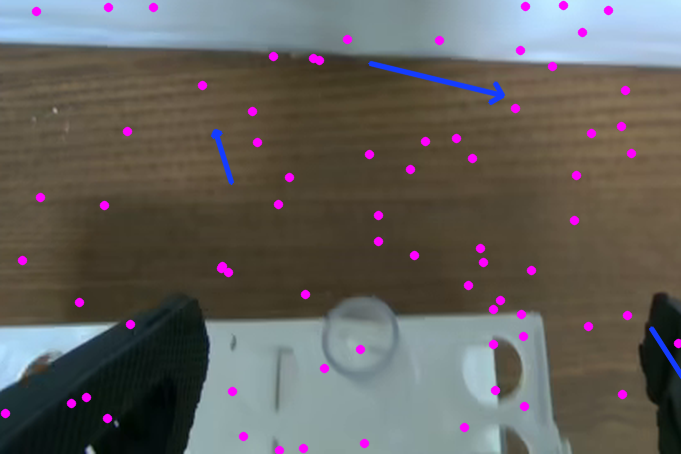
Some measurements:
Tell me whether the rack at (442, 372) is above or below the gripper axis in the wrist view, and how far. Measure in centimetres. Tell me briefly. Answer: Looks like 5.0 cm down.
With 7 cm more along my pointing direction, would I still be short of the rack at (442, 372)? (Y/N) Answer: N.
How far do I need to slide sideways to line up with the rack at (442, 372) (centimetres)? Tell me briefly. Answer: I'd say 0.5 cm right.
